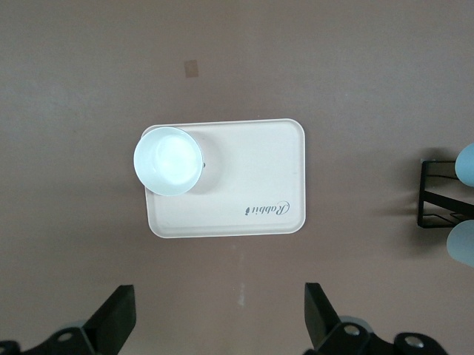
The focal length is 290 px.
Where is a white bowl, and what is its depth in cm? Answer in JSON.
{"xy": [168, 154], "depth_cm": 53.1}
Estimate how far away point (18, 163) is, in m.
0.56
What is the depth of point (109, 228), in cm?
57.3
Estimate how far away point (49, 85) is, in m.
0.53
